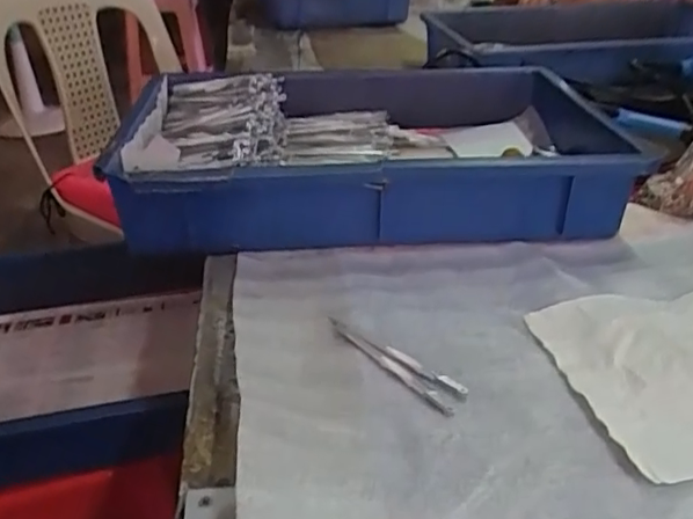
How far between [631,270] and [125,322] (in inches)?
20.67

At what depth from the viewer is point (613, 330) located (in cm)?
43.0

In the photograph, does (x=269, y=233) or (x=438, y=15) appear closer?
(x=269, y=233)

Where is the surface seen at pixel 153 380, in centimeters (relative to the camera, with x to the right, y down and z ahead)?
(-18.4, 11.6, 64.4)

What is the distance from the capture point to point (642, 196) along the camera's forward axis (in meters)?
0.593

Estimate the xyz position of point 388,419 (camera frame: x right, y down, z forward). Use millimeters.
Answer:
(23, 88, 371)

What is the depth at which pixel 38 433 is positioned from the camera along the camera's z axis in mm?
530

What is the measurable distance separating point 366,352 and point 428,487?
4.42 inches

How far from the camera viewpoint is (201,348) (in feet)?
1.447

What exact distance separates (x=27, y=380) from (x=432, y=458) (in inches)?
18.53

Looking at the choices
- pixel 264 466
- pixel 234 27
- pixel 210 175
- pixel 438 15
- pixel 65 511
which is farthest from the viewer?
pixel 234 27

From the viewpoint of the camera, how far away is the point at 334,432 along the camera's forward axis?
0.358 metres

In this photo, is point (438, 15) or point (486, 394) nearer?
point (486, 394)

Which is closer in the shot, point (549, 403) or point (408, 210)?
point (549, 403)

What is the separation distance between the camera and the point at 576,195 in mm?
522

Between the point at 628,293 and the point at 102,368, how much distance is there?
1.591 ft

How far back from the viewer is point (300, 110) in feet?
2.535

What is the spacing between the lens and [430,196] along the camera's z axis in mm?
519

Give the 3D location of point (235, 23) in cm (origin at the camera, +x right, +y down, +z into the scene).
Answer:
(-23.2, -49.5, 141.5)

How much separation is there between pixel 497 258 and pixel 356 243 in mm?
112

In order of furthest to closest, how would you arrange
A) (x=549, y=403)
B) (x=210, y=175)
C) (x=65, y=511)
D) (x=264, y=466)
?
(x=65, y=511) > (x=210, y=175) > (x=549, y=403) > (x=264, y=466)

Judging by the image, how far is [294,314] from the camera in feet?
1.520

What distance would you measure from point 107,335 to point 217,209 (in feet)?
1.006
